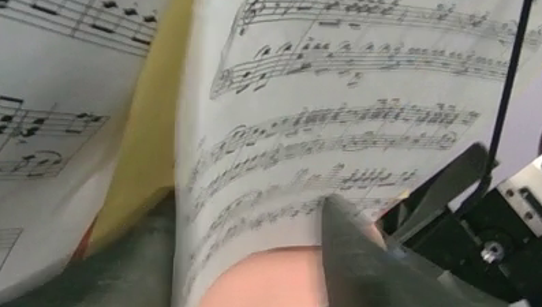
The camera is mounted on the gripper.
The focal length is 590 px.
How far apart are point (366, 51) and point (437, 104) in real space, point to point?
Answer: 7 centimeters.
Please tell me the depth of point (366, 51) as seen from the camera.
Answer: 17 centimeters.
Tell me the distance from the camera to point (348, 264).
Answer: 10 centimeters.
Point (62, 48) or point (437, 104), which one's closer?
Answer: Point (62, 48).
Where along the depth axis is point (66, 184), counting from the camera?
Answer: 14 centimeters.
which is nearer, point (346, 288) or point (58, 261)
Answer: Point (346, 288).
